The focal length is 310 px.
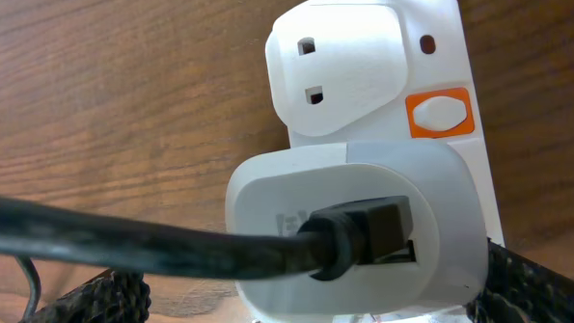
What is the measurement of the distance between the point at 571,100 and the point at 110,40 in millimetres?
220

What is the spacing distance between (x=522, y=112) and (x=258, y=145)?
107 millimetres

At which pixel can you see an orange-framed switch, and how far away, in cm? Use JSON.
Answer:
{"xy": [440, 113], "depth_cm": 10.1}

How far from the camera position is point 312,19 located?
0.111m

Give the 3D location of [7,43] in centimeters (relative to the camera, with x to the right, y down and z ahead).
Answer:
(-18.5, -7.8, 20.8)

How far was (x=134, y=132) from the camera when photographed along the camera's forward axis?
17.3 centimetres

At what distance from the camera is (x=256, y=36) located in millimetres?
150

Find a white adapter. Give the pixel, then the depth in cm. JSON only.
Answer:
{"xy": [429, 203], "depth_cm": 7.0}

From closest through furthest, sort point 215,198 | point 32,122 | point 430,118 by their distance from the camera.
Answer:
point 430,118 < point 215,198 < point 32,122

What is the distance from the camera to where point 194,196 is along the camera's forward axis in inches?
6.29

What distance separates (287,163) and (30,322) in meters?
0.064

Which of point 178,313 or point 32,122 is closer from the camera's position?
point 178,313

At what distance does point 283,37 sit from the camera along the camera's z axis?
0.114 metres

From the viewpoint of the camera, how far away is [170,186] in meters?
0.165

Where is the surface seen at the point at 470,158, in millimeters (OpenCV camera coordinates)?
(60, -1, 101)

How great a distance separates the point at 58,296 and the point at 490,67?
25.7cm

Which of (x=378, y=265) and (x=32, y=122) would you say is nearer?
(x=378, y=265)

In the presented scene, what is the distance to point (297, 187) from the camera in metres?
0.081

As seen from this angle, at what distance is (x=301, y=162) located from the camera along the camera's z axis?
3.26 inches
